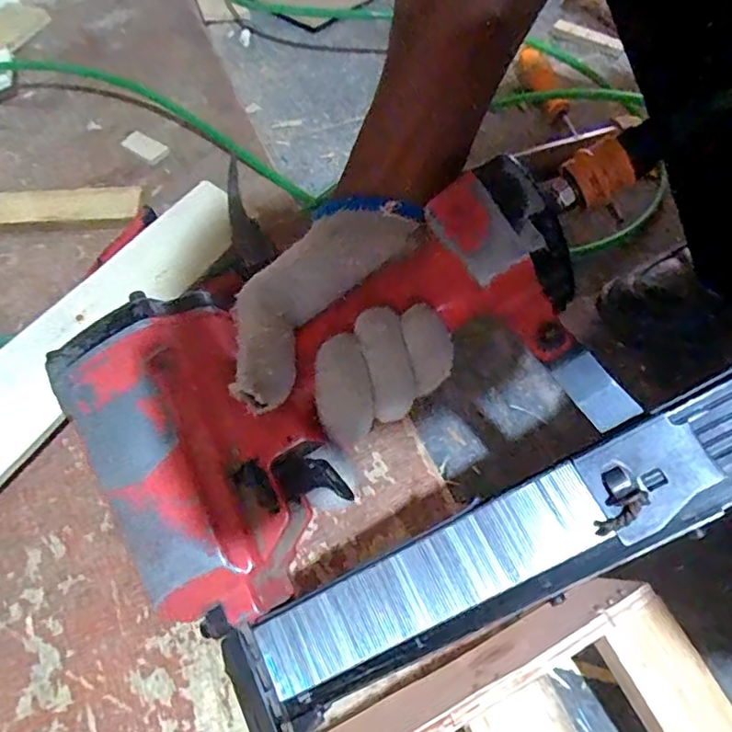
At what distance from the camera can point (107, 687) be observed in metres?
0.322

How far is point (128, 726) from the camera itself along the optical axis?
31.2 centimetres

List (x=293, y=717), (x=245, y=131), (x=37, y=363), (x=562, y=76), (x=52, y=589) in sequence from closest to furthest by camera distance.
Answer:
(x=293, y=717) → (x=52, y=589) → (x=37, y=363) → (x=245, y=131) → (x=562, y=76)

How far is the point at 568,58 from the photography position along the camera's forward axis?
63.9 centimetres

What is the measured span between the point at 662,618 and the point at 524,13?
0.329 meters

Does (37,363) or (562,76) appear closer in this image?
(37,363)

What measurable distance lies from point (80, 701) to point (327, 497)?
0.201 metres

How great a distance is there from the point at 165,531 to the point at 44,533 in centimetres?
16.9

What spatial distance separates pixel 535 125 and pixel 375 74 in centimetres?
19.6

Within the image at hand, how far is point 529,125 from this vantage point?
57.4 cm

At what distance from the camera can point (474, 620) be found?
23.4cm

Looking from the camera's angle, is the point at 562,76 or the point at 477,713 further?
the point at 562,76

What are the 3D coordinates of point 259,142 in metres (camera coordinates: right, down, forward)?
(-0.108, -0.226, 0.569)

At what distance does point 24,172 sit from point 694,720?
0.676m

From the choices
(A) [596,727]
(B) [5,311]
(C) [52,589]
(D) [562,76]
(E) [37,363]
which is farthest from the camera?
(D) [562,76]

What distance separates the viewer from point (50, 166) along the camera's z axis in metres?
0.551

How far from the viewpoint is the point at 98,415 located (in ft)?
0.905

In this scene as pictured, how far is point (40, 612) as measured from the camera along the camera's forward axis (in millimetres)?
346

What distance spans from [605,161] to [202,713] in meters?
0.352

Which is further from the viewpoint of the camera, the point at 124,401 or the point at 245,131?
the point at 245,131

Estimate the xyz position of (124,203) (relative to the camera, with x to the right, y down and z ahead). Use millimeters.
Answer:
(-218, -146, 506)

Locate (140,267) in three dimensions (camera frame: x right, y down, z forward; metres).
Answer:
(-0.176, -0.077, 0.438)

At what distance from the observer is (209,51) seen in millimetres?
667
